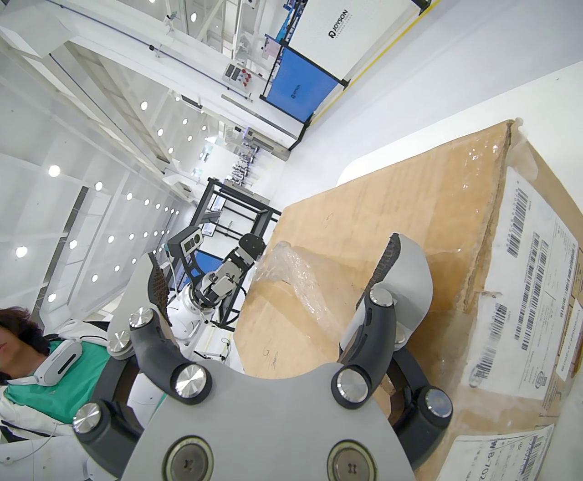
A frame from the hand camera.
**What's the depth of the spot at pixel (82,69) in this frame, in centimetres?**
Depth: 324.6 centimetres.

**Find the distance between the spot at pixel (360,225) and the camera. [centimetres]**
The camera is 17.6 centimetres from the spot at pixel (360,225).

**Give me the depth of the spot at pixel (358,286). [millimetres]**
156 millimetres.

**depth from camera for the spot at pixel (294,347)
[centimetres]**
About 19.4 centimetres.

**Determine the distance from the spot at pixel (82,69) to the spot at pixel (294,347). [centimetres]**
Somewhere around 517.5 centimetres.

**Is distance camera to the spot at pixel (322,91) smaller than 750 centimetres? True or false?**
true

